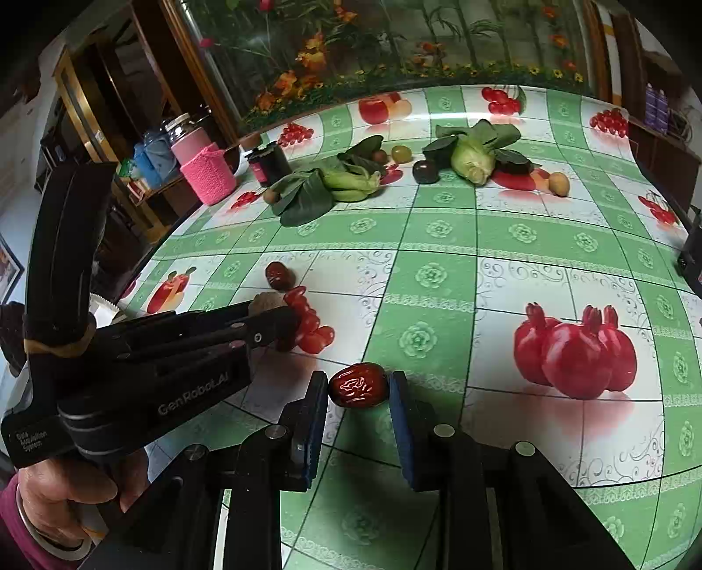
Tell me the distance from the viewpoint to the point at (x=357, y=302). -> 17.8 centimetres
does the point at (x=366, y=243) sit closer to the lens than the point at (x=555, y=290) does
True or false? -> false
Which of the point at (x=184, y=288) or the point at (x=515, y=165) is the shorter distance from the camera? -> the point at (x=515, y=165)
the depth at the point at (x=153, y=351)? -> 9.2 centimetres
Measure the straight-line distance from the point at (x=555, y=290) to the point at (x=515, y=165). -> 16.6 centimetres
the depth at the point at (x=234, y=190)? -> 43.6 centimetres
Between the point at (x=184, y=288) and the point at (x=153, y=351), what's the distance? -> 21.3 centimetres
